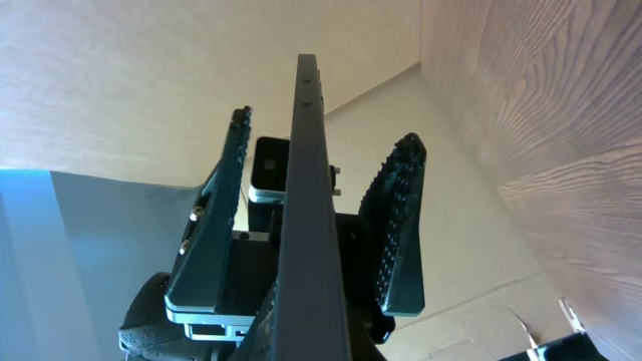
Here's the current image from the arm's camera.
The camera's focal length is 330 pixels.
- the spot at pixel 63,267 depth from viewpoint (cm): 148.5
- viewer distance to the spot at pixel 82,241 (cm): 151.2
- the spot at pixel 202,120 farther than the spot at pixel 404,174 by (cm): 56.2
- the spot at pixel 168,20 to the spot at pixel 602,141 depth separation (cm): 10.5
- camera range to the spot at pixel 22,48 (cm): 39.0
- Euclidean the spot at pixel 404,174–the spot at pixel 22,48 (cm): 49.3
